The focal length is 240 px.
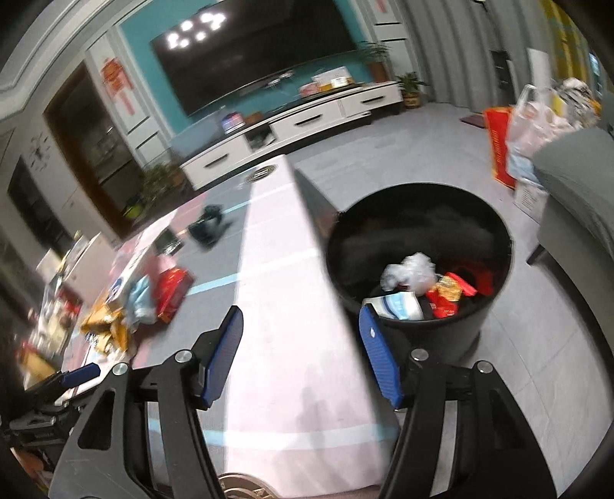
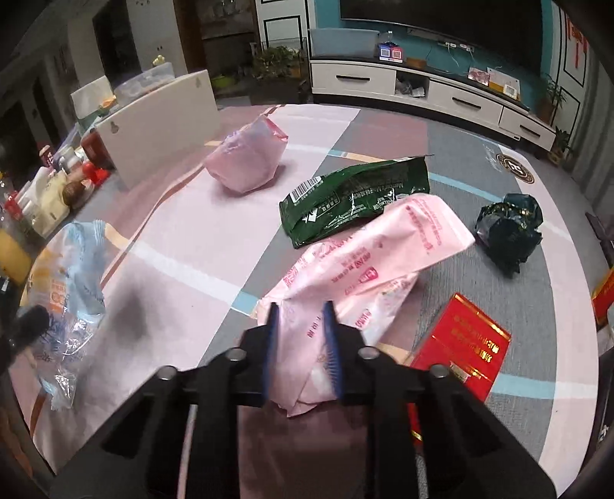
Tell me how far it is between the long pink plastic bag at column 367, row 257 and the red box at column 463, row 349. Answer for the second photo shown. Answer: Approximately 8.1 cm.
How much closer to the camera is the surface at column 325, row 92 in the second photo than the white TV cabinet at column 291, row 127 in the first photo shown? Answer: 30.6 cm.
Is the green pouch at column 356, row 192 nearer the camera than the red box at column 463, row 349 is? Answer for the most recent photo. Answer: No.
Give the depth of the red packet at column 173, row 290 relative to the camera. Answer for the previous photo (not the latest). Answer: Approximately 31.4 cm.
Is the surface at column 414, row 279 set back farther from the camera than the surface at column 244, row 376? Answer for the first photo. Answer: Yes.
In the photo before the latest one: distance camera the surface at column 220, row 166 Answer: Approximately 184.5 cm.
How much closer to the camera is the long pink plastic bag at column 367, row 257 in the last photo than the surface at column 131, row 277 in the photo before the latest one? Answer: 15.9 cm.
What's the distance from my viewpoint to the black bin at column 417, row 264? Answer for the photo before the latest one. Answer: Approximately 35.8 cm.
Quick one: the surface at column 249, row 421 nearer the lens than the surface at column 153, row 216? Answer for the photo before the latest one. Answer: Yes.
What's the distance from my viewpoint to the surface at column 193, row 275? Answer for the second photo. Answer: Approximately 17.7 cm.
